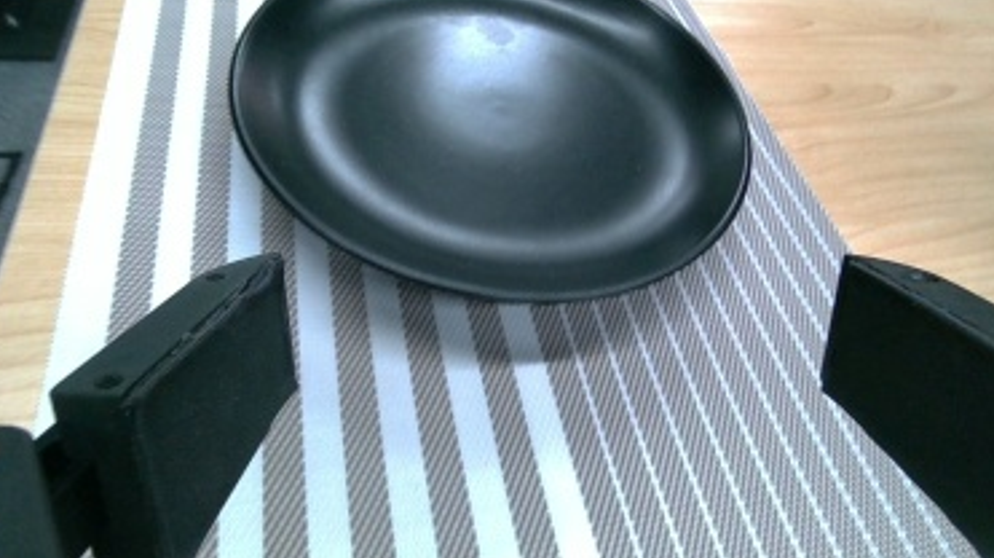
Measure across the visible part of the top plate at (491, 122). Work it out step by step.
True size: about 20.2 cm
Edges: (233, 61), (745, 179)
Apparent size = sqrt((745 - 233)^2 + (179 - 61)^2) = 525 px
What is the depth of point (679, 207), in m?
0.238
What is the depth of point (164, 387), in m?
0.060
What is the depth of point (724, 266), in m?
0.240
